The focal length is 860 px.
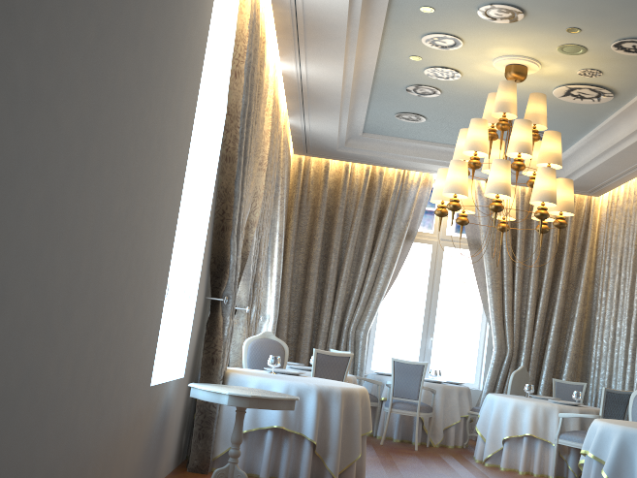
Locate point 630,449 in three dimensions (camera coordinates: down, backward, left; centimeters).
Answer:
(176, -709, -261)

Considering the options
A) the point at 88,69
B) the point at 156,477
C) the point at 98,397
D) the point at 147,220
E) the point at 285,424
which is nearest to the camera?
the point at 88,69

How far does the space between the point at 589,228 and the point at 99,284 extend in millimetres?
10934

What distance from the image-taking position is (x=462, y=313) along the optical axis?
66.5 feet

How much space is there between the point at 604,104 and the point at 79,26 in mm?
7787

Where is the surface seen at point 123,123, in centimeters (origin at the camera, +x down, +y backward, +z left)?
(-54, -407, 91)

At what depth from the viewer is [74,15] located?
10.4ft

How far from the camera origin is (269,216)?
10402mm

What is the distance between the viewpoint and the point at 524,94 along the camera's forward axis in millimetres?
9850

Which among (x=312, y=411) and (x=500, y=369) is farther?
(x=500, y=369)

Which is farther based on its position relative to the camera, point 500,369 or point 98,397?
point 500,369

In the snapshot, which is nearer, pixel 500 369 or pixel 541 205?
pixel 541 205

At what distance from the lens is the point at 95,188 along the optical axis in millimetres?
3768

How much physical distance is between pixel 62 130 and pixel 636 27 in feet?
19.4

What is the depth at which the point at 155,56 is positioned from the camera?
4508mm

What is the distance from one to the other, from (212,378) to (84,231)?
3.87 metres

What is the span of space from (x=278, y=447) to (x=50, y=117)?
4785 millimetres

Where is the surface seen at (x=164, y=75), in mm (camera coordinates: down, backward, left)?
(-903, -4772, 847)

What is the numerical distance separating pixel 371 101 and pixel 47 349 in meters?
8.11

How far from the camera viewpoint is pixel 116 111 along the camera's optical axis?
3.92m

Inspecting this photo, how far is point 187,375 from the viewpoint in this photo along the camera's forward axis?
23.6ft

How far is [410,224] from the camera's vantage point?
13770mm

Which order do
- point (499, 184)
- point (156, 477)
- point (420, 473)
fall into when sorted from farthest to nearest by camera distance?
point (420, 473) > point (499, 184) > point (156, 477)
